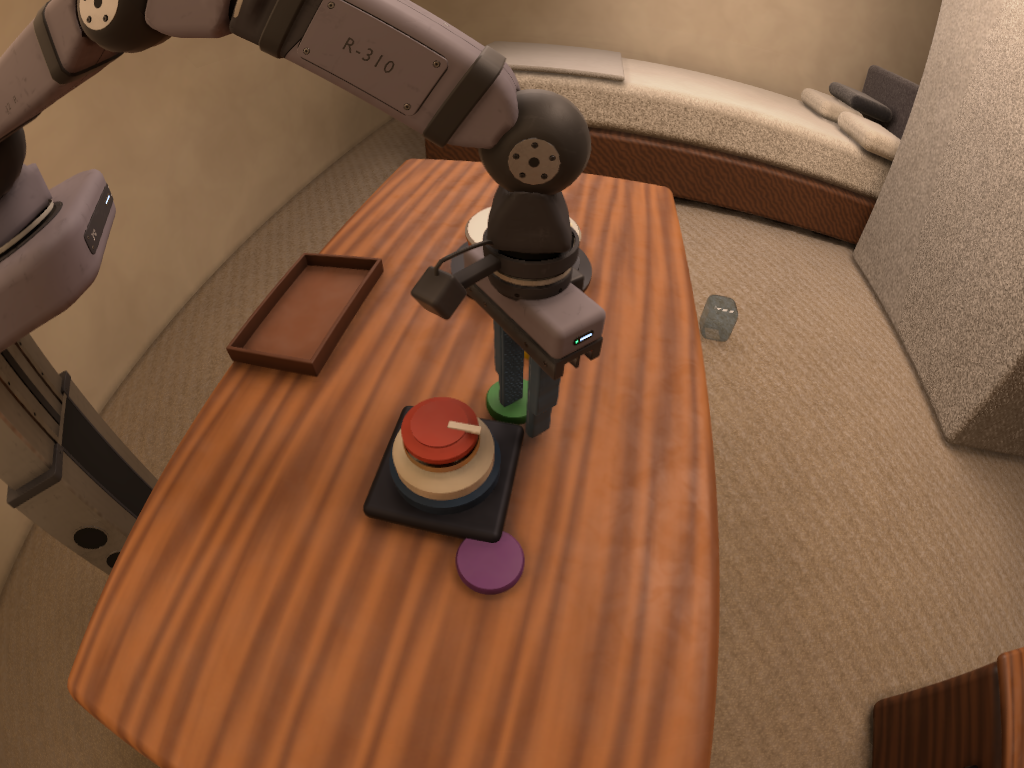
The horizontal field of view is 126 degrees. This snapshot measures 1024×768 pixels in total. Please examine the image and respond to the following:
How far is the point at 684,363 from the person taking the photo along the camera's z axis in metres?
0.561

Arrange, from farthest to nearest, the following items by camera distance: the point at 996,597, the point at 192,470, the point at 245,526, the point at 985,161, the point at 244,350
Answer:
the point at 985,161, the point at 996,597, the point at 244,350, the point at 192,470, the point at 245,526

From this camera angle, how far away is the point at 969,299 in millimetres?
1257

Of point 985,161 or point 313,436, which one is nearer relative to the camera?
point 313,436

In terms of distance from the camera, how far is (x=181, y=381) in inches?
58.12

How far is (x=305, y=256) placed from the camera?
665 millimetres

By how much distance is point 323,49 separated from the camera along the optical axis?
195mm

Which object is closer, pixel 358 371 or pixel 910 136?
pixel 358 371

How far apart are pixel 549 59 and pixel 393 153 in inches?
48.99

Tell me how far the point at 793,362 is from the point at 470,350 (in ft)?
5.215

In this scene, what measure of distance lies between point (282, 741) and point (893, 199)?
301.3 cm

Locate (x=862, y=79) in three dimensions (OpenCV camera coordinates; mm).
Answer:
(2821, -2451, 2434)

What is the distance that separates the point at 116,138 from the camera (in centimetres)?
114.1

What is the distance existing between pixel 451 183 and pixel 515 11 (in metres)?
3.102

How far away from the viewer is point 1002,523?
1089mm

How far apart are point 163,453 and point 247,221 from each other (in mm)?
1403

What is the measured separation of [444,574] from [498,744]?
155mm

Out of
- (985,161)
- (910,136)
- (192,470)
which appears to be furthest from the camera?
(910,136)

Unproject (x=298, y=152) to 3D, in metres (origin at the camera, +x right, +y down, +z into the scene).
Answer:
(-1.290, -1.399, 2.383)

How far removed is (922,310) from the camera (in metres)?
1.589

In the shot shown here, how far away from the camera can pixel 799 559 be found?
1.103m

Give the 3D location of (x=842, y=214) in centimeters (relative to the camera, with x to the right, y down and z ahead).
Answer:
(197.5, -101.3, 217.9)

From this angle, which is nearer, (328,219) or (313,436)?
(313,436)
